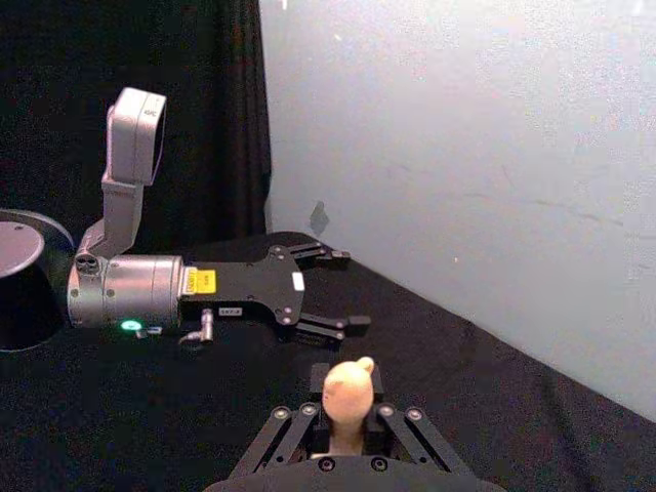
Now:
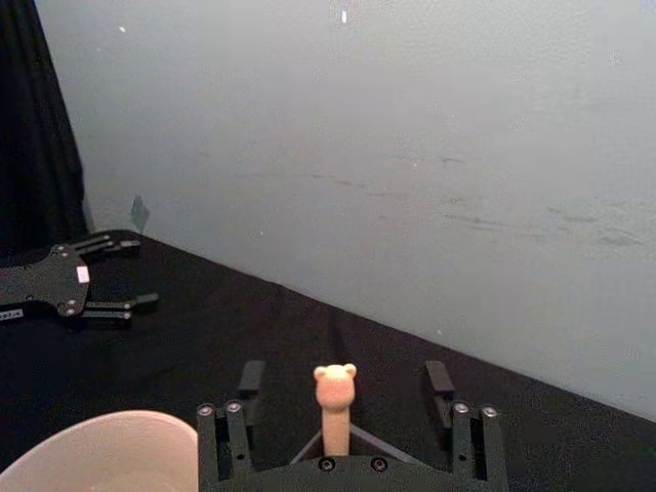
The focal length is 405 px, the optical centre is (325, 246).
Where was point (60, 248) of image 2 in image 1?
[277, 249]
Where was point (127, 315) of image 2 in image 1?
[340, 335]
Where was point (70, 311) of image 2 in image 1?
[286, 319]
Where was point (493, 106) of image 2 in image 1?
out of view
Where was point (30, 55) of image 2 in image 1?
[248, 64]
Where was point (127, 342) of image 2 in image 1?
[309, 354]
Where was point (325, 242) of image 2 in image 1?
[542, 283]
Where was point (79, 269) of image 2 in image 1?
[294, 275]
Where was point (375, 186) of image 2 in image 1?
[639, 225]
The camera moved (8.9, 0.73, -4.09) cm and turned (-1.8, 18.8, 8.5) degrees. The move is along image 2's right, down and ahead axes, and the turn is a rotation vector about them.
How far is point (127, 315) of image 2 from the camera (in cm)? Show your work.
Same point in image 1: (340, 335)
Lens distortion: small
Corrected for the turn = (340, 335) rotated by (1.8, -18.8, -8.5) degrees = (217, 332)
Parallax in x = 217 − 127 = 90 px
Pixels from centre = 217 − 325 = -108 px
Depth = (focal length × move right − pixels from centre × move ahead) ÷ parallax = (405 × 8.9 − (-108) × (-4.09)) ÷ 90 = (3604.5 − 441.72) ÷ 90 = 3162.78 ÷ 90 = 35.1 cm
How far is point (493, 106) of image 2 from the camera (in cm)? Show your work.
Same point in image 1: out of view, so can't triangulate
Depth ≈ 37.8 cm
